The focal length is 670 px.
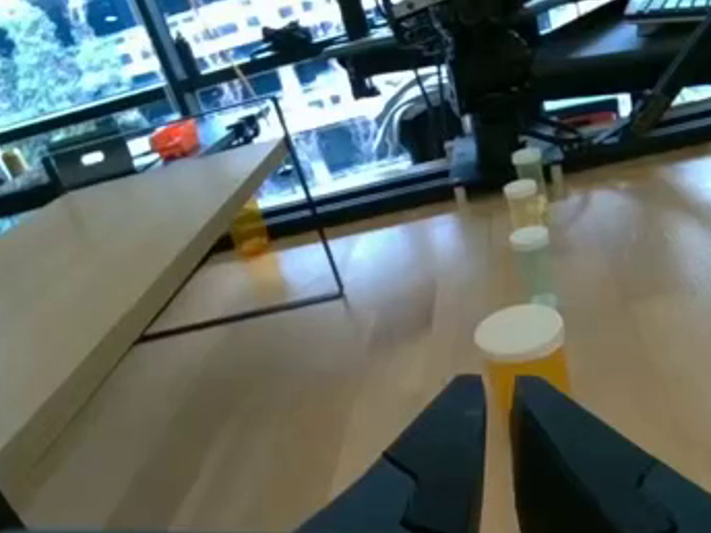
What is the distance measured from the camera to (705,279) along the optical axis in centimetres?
42.2

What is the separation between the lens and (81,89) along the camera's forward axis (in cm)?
277.6

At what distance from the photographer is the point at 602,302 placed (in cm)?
44.1

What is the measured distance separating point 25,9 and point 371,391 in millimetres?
2770

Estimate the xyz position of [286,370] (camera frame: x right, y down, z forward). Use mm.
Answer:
(-48, 75, 489)

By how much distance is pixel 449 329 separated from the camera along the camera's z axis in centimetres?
46.7

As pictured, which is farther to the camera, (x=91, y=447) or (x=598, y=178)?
(x=598, y=178)

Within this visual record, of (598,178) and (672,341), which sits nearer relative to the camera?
(672,341)

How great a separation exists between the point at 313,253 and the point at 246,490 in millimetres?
373

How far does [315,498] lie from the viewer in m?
0.351

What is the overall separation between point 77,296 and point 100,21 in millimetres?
2673

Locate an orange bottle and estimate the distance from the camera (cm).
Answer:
(519, 350), 33.2 cm

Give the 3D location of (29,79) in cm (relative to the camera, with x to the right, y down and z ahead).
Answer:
(-124.8, -72.3, 278.0)

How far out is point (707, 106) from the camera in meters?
0.702

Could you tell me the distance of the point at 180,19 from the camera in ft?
8.700

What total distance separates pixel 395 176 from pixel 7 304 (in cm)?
54.1

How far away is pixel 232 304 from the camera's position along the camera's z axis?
0.663 metres

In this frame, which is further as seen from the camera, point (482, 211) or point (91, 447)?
point (482, 211)
